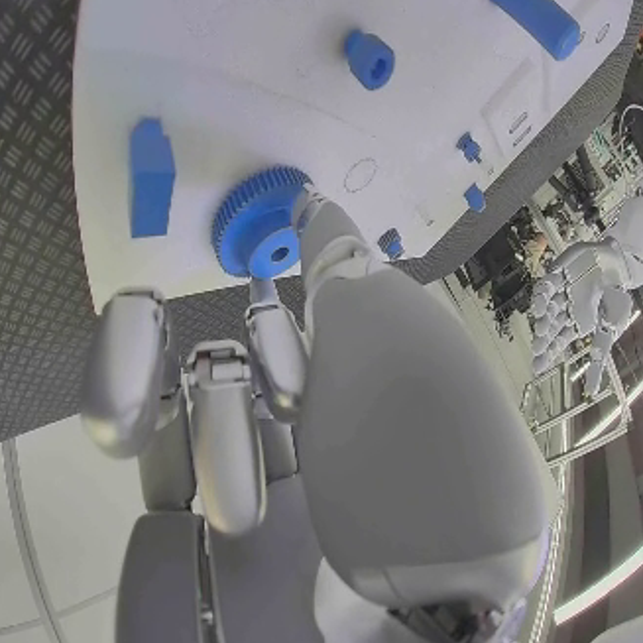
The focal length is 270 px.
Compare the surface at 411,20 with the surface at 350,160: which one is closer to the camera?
the surface at 411,20
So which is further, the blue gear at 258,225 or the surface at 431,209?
the surface at 431,209
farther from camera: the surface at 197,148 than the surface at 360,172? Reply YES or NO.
NO
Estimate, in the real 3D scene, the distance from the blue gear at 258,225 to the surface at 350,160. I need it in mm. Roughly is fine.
62 millimeters
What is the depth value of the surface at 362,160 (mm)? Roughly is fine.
145 millimeters
